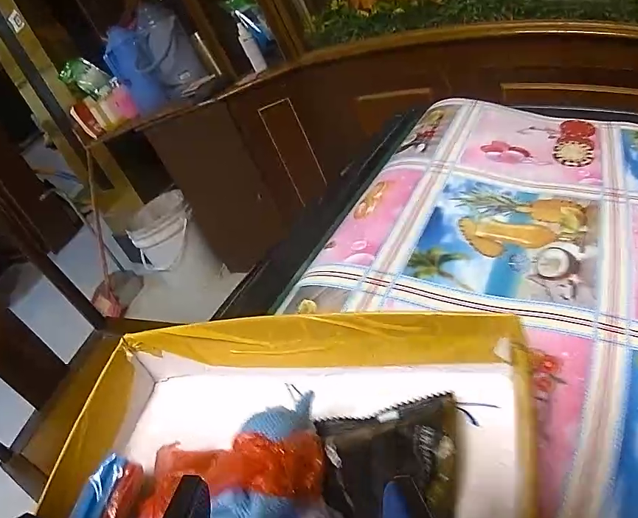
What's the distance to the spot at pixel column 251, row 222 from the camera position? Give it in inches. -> The depth is 64.2 inches.
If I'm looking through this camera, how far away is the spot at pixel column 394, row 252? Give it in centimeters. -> Estimated at 31.6 centimeters.
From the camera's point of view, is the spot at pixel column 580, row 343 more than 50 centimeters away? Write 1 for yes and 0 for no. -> 0
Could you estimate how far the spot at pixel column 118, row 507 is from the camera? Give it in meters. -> That's 0.173 meters.
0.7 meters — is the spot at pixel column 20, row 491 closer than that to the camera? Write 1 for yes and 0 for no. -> 0
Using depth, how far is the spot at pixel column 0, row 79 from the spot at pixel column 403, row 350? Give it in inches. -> The distance is about 177.9 inches.
